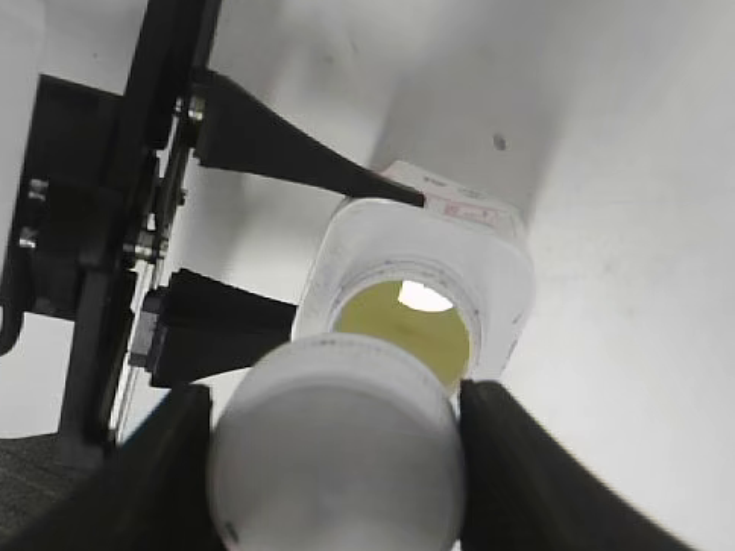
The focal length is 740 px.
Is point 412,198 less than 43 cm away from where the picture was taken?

Yes

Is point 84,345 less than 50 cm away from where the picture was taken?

Yes

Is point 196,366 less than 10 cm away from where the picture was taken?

No

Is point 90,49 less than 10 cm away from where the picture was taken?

No

